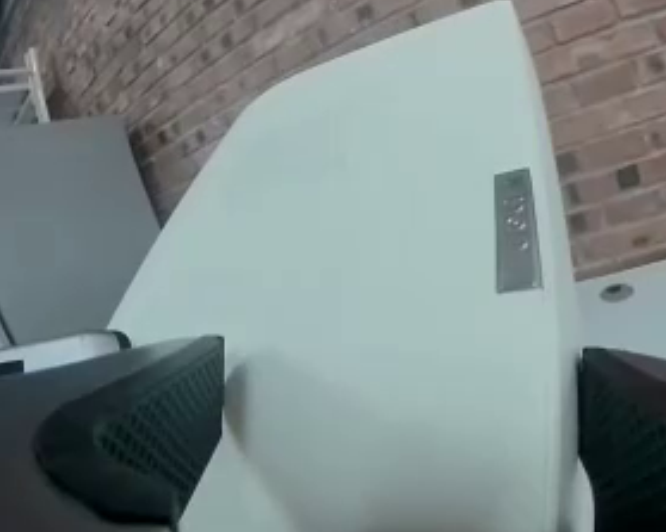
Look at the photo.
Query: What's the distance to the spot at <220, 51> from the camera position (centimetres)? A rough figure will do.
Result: 78
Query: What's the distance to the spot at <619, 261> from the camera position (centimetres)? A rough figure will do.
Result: 56
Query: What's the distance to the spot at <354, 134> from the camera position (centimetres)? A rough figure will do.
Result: 13
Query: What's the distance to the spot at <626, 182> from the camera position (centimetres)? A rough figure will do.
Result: 50
